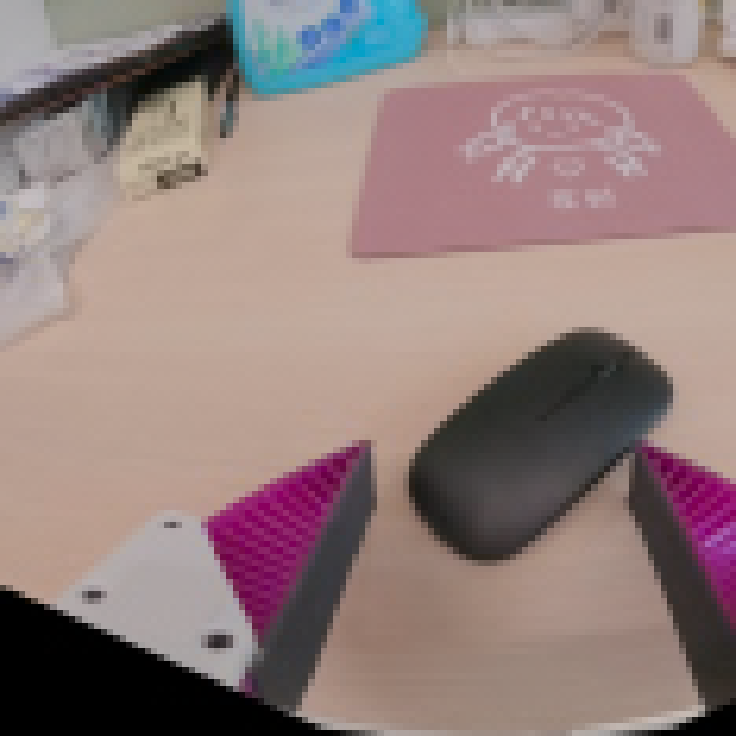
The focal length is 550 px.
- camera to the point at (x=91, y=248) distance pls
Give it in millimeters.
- It's roughly 369 millimeters from the lens.
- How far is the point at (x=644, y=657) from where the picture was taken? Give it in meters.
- The depth is 0.151 meters.
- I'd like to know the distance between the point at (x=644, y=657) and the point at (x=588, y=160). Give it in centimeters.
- Estimated: 29.0 centimeters.
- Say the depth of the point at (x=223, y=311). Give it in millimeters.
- I'd say 298 millimeters.
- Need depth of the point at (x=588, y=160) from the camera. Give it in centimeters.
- About 31.2 centimeters from the camera.
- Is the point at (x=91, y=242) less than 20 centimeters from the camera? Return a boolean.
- False
